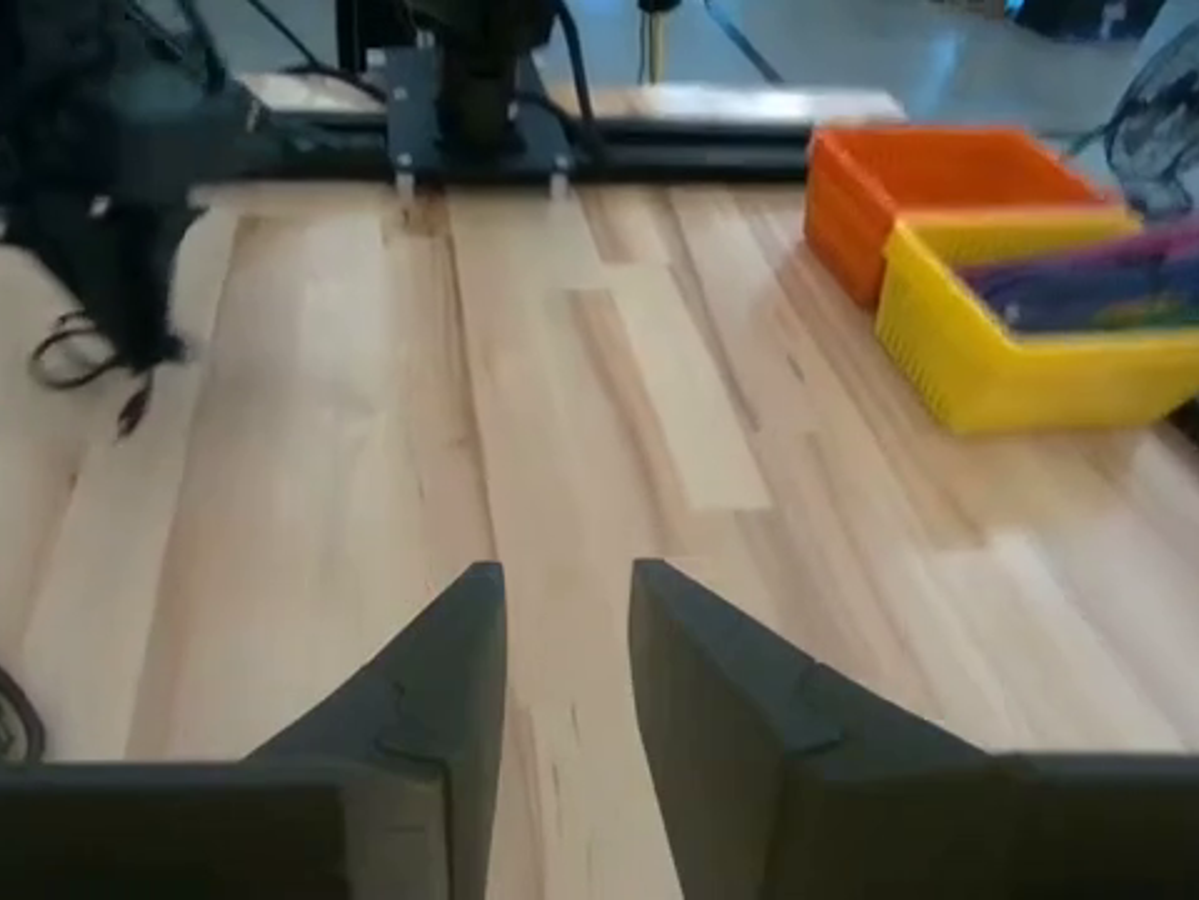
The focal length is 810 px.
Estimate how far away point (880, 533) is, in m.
0.374
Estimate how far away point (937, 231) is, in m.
0.441
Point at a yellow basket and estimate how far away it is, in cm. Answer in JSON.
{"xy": [1112, 378], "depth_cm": 39.5}
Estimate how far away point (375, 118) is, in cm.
59.3
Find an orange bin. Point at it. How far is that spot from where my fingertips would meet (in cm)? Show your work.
Where the fingertips would meet: at (576, 593), depth: about 10.9 cm
Orange bin: at (1000, 163), depth: about 54.3 cm
Forward = object depth - fingertip depth = 54.3 - 10.9 = 43.4 cm
Right of the fingertips: about 33.0 cm
Down from the fingertips: about -21.6 cm
Total distance = sqrt(forward^2 + right^2 + down^2) = sqrt(43.4^2 + 33.0^2 + (-21.6)^2) = 58.6 cm
